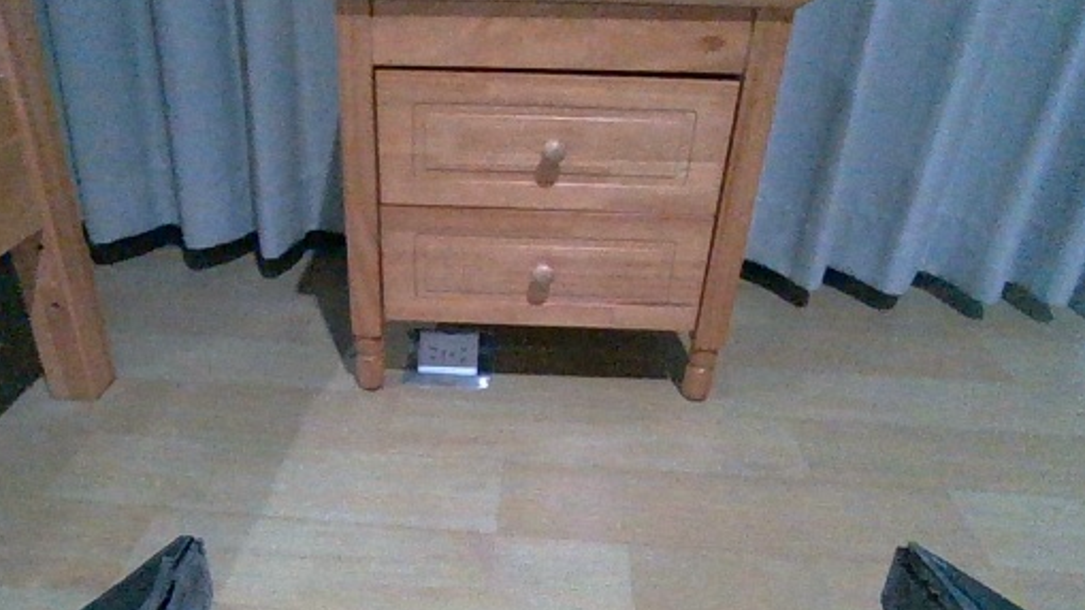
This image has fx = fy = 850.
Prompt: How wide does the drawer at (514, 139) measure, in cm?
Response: 14.1 cm.

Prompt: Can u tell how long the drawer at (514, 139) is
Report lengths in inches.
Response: 15.0 in.

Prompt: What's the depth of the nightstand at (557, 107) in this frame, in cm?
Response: 91.2 cm.

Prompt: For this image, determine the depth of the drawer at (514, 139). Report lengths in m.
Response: 0.929 m.

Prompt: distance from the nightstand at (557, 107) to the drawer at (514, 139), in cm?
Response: 5.6 cm.

